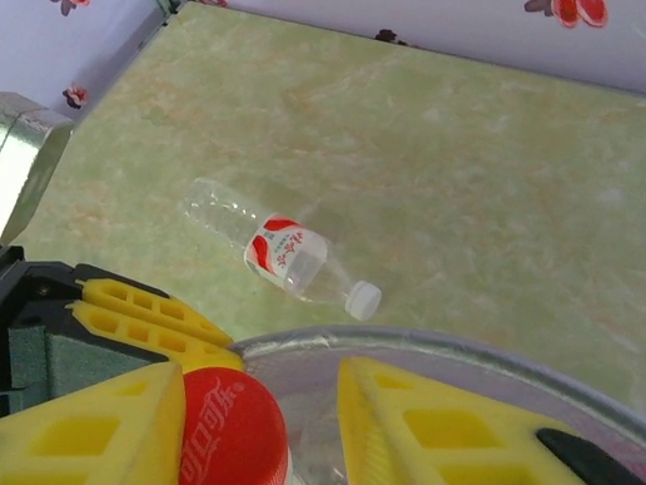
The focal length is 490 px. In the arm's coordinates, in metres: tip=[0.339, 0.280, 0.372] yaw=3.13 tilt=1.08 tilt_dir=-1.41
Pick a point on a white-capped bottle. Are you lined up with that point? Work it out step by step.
White-capped bottle: at (279, 253)
Spot straight below the gripper: (279, 396)
Offset right in the image ≈ -0.074 m
Offset up in the image ≈ 0.184 m
Image right, in the arm's axes = (cos(yaw), sin(yaw)) = (cos(3.13), sin(3.13)) = (-1.000, 0.012)
Image up, in the arm's axes = (-sin(yaw), cos(yaw)) = (-0.012, -1.000)
Move = offset right × image right + offset up × image up = -0.074 × (-1.000, 0.012) + 0.184 × (-0.012, -1.000) = (0.072, -0.185) m
Target = tip + move = (0.339, 0.280) + (0.072, -0.185) = (0.411, 0.095) m
Length of the move = √(0.072² + (-0.185)²) = 0.199 m
Lined up (within 0.02 m)? 0.199 ≥ 0.02, so no
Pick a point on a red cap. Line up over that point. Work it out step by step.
Red cap: at (224, 435)
Spot straight below the gripper: (279, 396)
Offset right in the image ≈ -0.010 m
Offset up in the image ≈ -0.007 m
Image right, in the arm's axes = (cos(yaw), sin(yaw)) = (cos(3.13), sin(3.13)) = (-1.000, 0.012)
Image up, in the arm's axes = (-sin(yaw), cos(yaw)) = (-0.012, -1.000)
Move = offset right × image right + offset up × image up = -0.010 × (-1.000, 0.012) + (-0.007) × (-0.012, -1.000) = (0.010, 0.007) m
Target = tip + move = (0.339, 0.280) + (0.010, 0.007) = (0.349, 0.287) m
Length of the move = √(0.010² + 0.007²) = 0.012 m
Lined up already (within 0.02 m)? 0.012 < 0.02, so yes
